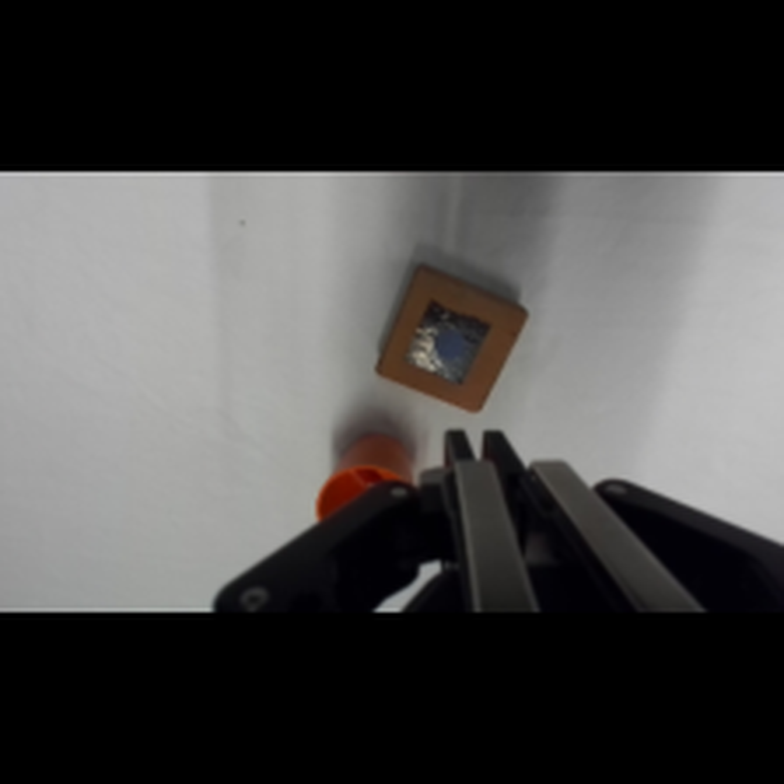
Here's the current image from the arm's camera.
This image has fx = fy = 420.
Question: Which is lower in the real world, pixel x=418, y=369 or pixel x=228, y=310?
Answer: pixel x=228, y=310

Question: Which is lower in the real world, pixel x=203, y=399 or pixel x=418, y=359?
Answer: pixel x=203, y=399

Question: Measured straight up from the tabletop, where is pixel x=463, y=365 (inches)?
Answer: approximately 1.4 in

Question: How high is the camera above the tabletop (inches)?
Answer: approximately 14.2 in

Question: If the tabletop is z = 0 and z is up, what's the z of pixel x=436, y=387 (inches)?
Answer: approximately 1.4 in

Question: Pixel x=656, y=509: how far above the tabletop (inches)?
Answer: approximately 10.7 in

